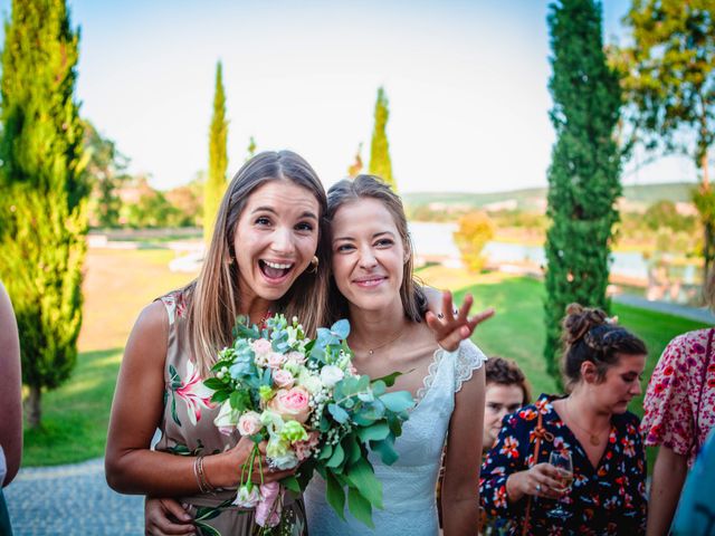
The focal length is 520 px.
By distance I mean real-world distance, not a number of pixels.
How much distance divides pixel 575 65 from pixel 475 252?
44.4ft

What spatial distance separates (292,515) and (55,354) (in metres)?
7.07

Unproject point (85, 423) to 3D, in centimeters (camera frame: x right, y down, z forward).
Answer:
(-467, 268, 899)

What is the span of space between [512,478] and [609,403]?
687mm

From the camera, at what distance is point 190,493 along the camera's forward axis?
2.03m

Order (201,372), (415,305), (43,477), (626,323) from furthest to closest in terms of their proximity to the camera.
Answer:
(626,323)
(43,477)
(415,305)
(201,372)

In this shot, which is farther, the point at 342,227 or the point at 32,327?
the point at 32,327

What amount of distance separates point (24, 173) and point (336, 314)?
7.09 metres

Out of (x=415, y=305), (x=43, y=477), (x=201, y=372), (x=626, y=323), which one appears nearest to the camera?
(x=201, y=372)

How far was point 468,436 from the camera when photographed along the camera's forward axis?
7.64 feet

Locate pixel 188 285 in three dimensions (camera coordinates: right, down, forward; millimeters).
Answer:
(-768, 79, 2377)

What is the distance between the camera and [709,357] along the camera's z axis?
8.10 feet

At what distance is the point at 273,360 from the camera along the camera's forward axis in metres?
1.74

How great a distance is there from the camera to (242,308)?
2.41 metres

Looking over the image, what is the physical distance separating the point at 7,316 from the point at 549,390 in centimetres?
1027

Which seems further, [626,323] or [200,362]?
[626,323]

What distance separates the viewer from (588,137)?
27.0ft

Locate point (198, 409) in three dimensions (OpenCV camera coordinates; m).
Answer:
(-0.63, 0.56, 2.07)

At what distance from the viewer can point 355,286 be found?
2.26 m

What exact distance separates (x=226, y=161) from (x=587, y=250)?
40.4 ft

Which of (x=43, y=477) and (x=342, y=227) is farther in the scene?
(x=43, y=477)

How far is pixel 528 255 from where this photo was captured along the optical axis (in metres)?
23.2

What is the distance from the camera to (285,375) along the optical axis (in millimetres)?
1698
